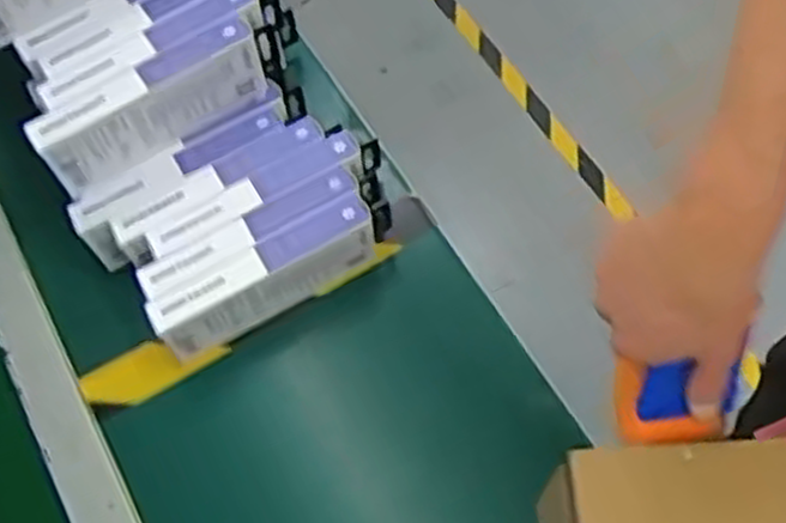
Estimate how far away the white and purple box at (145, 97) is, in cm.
69.3
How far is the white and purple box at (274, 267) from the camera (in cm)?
69.4
